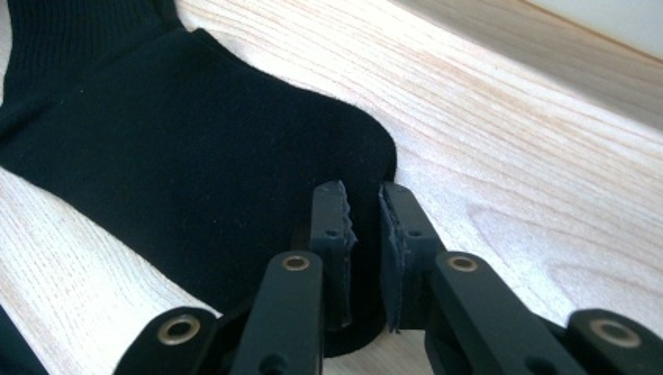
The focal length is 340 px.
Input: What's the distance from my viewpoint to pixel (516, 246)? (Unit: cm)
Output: Pixel (516, 246) sits about 10.7 cm away.
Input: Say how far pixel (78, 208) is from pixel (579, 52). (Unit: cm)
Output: Somewhere around 19.8 cm.
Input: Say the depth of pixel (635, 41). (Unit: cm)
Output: I'd estimate 11.4 cm.
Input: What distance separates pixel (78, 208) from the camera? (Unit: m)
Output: Pixel (78, 208) sits about 0.132 m away.
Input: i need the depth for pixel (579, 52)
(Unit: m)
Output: 0.123 m from the camera.
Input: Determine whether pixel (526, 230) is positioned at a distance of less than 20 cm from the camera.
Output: Yes.
